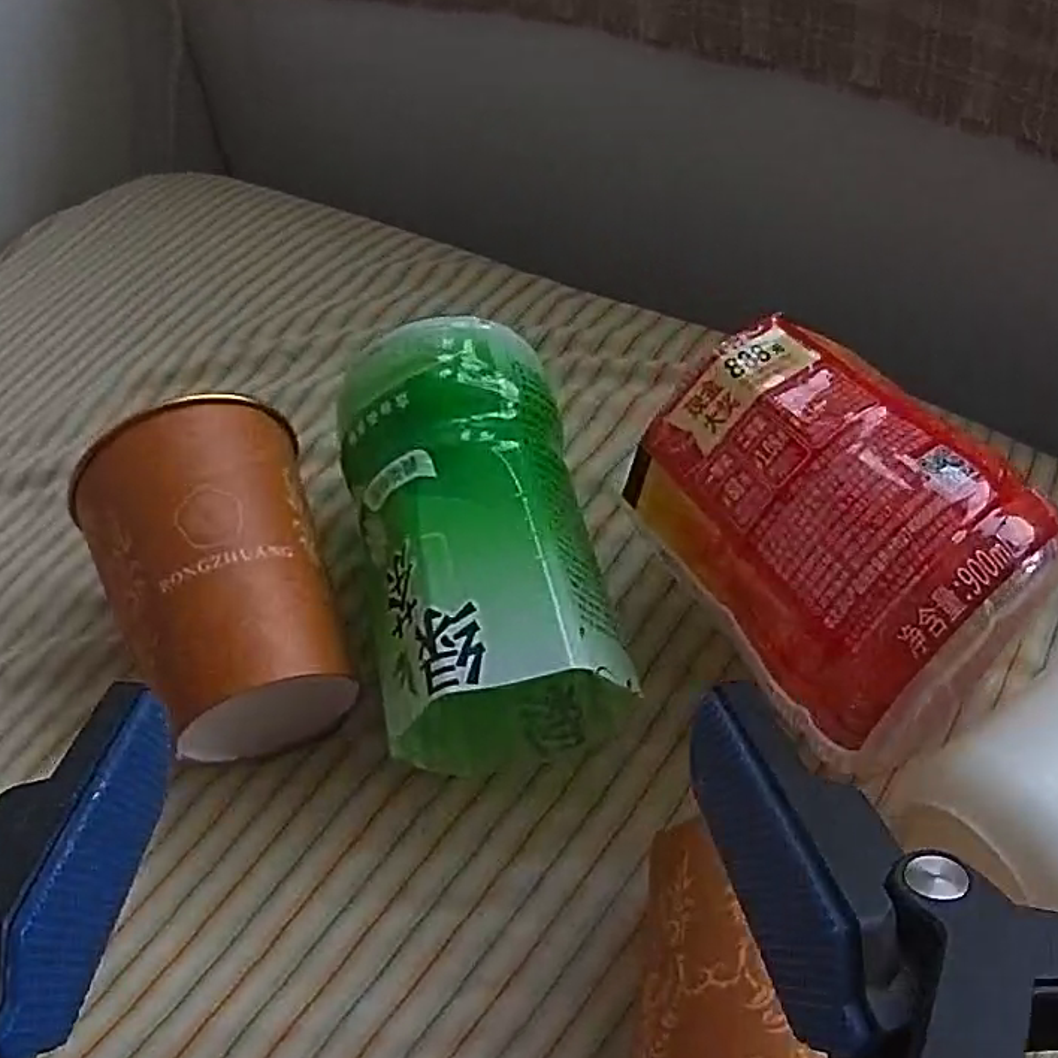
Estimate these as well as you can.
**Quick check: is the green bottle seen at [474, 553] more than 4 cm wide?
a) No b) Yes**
b

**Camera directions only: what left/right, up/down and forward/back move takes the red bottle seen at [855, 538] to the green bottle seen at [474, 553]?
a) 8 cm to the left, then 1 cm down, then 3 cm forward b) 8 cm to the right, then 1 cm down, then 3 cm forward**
a

